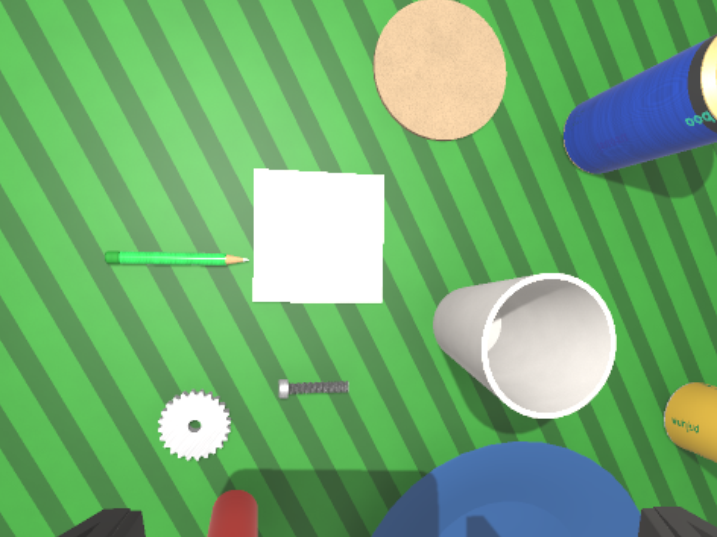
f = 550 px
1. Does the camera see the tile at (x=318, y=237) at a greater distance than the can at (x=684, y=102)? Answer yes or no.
yes
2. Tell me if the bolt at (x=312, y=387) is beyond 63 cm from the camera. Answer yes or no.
no
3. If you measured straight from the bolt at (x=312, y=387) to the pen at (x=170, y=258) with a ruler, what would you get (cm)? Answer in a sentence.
In the real scene, the bolt at (x=312, y=387) and the pen at (x=170, y=258) are separated by 12.1 cm, point to point.
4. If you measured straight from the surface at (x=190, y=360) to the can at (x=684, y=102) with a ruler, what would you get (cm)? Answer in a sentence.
A straight line from the surface at (x=190, y=360) to the can at (x=684, y=102) would be 31.9 cm long.
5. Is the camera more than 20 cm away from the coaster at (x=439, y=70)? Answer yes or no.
yes
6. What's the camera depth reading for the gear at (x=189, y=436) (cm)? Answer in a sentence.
Relative to the camera, the gear at (x=189, y=436) sits at a depth of 34.5 cm.
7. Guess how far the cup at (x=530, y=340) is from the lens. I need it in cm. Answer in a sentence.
By my estimate, the cup at (x=530, y=340) is 35.0 cm from the camera.
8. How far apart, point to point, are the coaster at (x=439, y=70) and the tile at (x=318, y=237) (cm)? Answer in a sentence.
The distance from the coaster at (x=439, y=70) to the tile at (x=318, y=237) is 14.0 cm.
